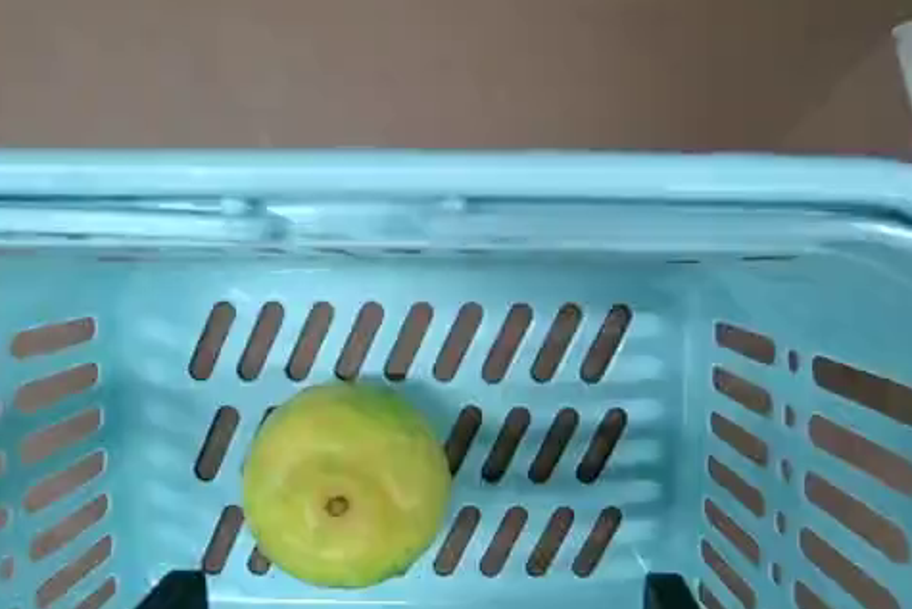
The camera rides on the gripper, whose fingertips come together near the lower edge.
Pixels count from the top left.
How far would the fingers have to move in a straight line to touch the green apple?
a. 498 mm b. 250 mm c. 125 mm
c.
